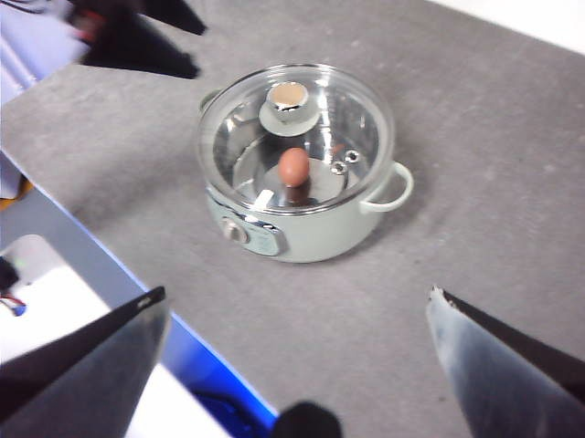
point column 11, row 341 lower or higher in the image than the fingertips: lower
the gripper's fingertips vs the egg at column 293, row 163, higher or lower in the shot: lower
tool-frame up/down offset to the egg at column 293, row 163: 5 centimeters down
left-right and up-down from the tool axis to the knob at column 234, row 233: 8 centimeters to the left / 12 centimeters down
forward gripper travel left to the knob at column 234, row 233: 33 centimeters
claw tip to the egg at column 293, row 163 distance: 41 centimeters
